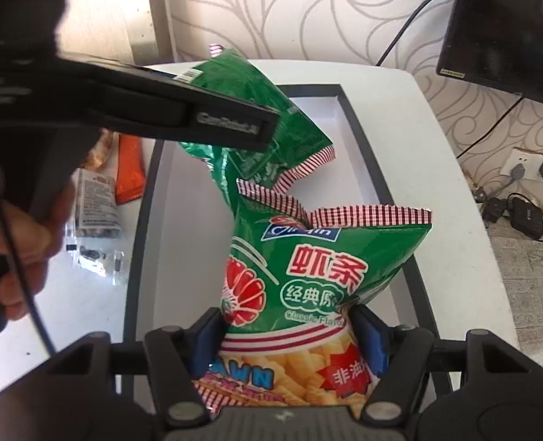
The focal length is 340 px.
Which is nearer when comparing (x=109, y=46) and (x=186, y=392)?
(x=186, y=392)

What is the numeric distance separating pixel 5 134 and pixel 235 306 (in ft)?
0.35

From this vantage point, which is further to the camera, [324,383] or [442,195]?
[442,195]

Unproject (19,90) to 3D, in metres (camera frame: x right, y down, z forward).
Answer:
(-0.076, -0.040, 0.075)

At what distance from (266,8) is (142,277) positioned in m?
0.48

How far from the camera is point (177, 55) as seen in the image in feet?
1.82

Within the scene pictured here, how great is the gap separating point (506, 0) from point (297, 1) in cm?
33.3

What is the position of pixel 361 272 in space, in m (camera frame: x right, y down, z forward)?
(0.033, 0.019, 0.120)

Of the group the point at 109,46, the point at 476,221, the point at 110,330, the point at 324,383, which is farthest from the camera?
the point at 109,46

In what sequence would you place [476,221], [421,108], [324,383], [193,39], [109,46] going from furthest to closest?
[193,39] → [109,46] → [421,108] → [476,221] → [324,383]

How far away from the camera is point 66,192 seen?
5.43 inches

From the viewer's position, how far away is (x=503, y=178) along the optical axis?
0.70 metres

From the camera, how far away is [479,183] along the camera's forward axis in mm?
723

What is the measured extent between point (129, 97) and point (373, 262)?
105 mm

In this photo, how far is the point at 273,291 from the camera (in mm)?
118

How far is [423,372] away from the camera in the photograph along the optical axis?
6.8cm

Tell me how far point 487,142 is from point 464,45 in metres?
0.30

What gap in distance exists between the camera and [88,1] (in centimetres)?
41.3

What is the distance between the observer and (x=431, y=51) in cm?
49.7

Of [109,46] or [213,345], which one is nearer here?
[213,345]

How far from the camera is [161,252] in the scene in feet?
0.80

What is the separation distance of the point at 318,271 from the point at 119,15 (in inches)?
21.70

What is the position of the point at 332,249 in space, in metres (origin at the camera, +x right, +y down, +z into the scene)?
(0.023, 0.011, 0.125)
